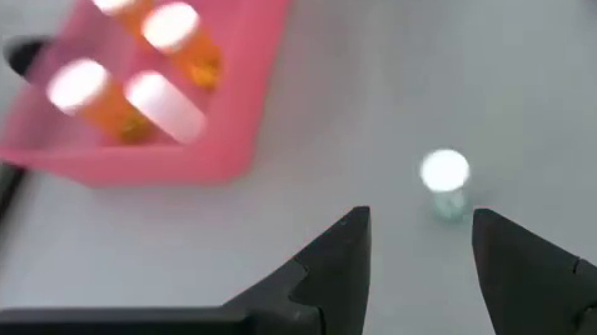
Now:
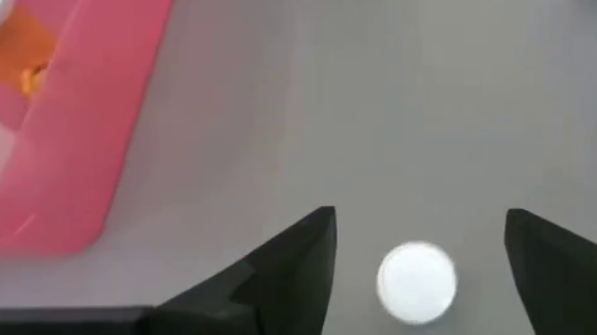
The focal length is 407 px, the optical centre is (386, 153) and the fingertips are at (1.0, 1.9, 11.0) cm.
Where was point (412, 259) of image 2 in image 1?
[443, 157]
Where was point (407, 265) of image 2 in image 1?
[438, 160]
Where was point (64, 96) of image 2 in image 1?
[231, 83]
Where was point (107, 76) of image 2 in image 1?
[249, 70]
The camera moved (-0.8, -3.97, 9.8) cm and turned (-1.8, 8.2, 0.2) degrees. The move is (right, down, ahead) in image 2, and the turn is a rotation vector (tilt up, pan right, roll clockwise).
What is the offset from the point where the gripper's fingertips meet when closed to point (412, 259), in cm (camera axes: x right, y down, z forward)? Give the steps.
In image 1: (443, 157)
Lens distortion: small
Corrected for the turn = (443, 157) rotated by (1.8, -8.2, -0.2) degrees = (384, 144)
Shift in y = 144 - 259 = -115 px
Pixels from centre = 144 - 153 = -9 px
Depth = (focal length * move down - pixels from centre * move ahead) / shift = (407 * (-3.97) - (-9) * 9.8) / (-115) = (-1615.79 - (-88.2)) / (-115) = -1527.59 / (-115) = 13.3 cm
Right of the camera = (x - centre x) * depth / focal length = (412 - 386) * 13.3 / 407 = 0.8 cm
Down from the camera = (y - centre y) * depth / focal length = (259 - 153) * 13.3 / 407 = 3.5 cm
From the fingertips = (right, down, depth) - fingertips = (0.8, 3.5, 13.3) - (1.0, 1.9, 11.0) = (-0.2, 1.6, 2.3) cm
Is that point where the fingertips would close? no
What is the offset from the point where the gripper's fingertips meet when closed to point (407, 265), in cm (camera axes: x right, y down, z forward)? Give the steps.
In image 1: (438, 160)
Lens distortion: small
Corrected for the turn = (438, 160) rotated by (1.8, -8.2, -0.2) degrees = (379, 147)
Shift in y = 147 - 265 = -118 px
Pixels from centre = 147 - 153 = -6 px
Depth = (focal length * move down - pixels from centre * move ahead) / shift = (407 * (-3.97) - (-6) * 9.8) / (-118) = (-1615.79 - (-58.8)) / (-118) = -1556.99 / (-118) = 13.2 cm
Right of the camera = (x - centre x) * depth / focal length = (407 - 386) * 13.2 / 407 = 0.7 cm
Down from the camera = (y - centre y) * depth / focal length = (265 - 153) * 13.2 / 407 = 3.6 cm
From the fingertips = (right, down, depth) - fingertips = (0.7, 3.6, 13.2) - (1.0, 1.9, 11.0) = (-0.3, 1.7, 2.2) cm
Is that point where the fingertips would close? no
